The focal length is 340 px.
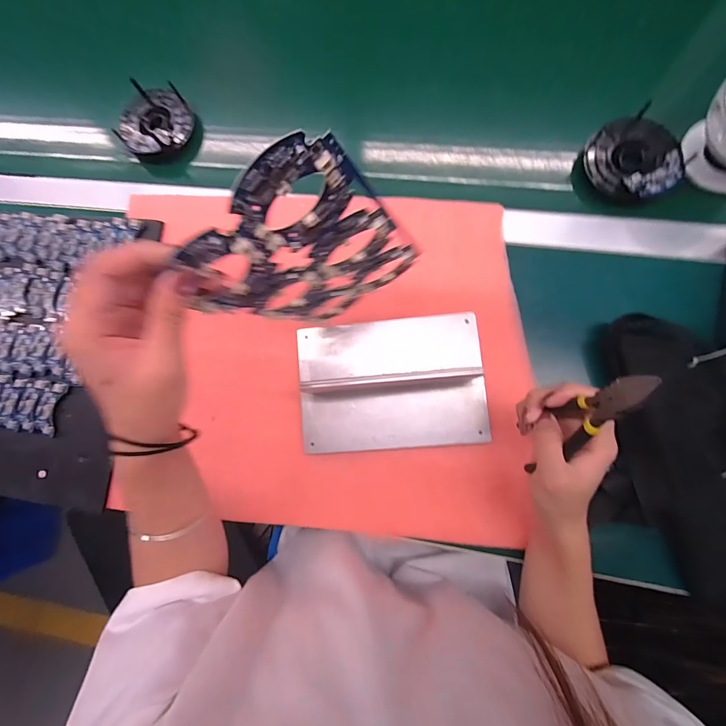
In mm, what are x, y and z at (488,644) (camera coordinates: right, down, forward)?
(96, 215, 256)

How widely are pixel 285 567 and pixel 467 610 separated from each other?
196 mm

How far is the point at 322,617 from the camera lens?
0.267 meters

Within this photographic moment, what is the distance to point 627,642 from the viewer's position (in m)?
0.481

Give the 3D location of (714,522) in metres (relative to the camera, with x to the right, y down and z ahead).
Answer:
(0.344, 0.156, 0.328)

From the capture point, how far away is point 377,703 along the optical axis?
192 millimetres

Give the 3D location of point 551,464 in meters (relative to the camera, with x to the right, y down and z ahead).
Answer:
(0.146, 0.078, 0.260)

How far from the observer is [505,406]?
354mm

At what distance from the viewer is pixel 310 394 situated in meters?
0.376

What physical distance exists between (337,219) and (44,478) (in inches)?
18.39

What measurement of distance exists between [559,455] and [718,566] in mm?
256

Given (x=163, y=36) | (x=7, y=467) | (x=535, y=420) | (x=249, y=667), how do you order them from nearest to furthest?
(x=249, y=667) < (x=535, y=420) < (x=7, y=467) < (x=163, y=36)

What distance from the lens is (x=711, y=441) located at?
0.342 metres

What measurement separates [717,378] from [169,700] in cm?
51.6

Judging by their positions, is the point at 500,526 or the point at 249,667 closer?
the point at 249,667

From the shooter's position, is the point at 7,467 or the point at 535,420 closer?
the point at 535,420

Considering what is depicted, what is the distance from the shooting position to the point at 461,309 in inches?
15.52

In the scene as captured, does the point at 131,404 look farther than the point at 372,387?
No

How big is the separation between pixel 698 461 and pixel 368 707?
379 millimetres

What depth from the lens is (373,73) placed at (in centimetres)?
102.2

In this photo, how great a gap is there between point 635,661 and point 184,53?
1.942m

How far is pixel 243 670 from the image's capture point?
21.9 centimetres

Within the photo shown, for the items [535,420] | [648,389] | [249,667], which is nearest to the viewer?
[648,389]
